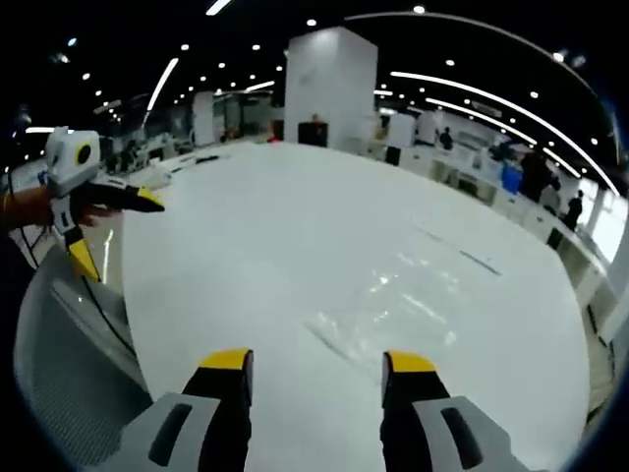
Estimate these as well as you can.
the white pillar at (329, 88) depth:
1.99 m.
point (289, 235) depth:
0.40 m.
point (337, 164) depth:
0.89 m.
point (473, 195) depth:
3.08 m.
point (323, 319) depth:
0.25 m.
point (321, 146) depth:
2.32 m.
